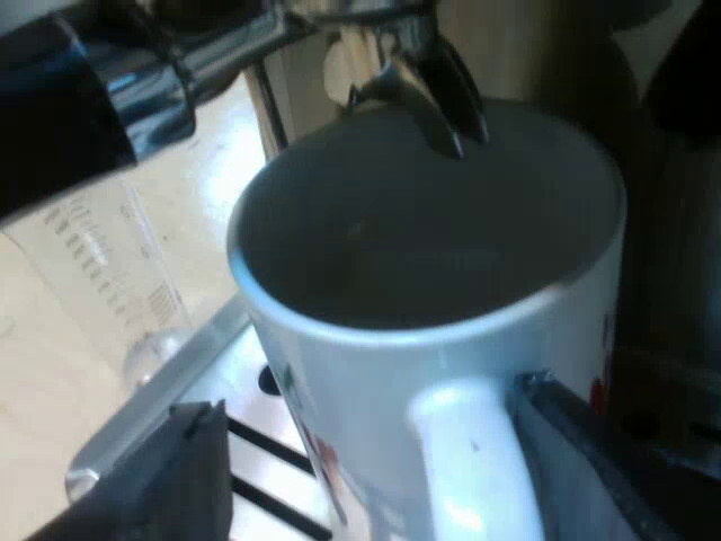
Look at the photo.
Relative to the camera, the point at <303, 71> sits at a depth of 21.5 cm.
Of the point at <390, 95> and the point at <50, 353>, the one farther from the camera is the point at <50, 353>.
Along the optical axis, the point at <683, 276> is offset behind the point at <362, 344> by 7.0 cm.
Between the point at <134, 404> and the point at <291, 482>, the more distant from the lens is the point at <134, 404>.
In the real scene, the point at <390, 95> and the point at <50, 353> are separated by 28.1 cm, point to point.
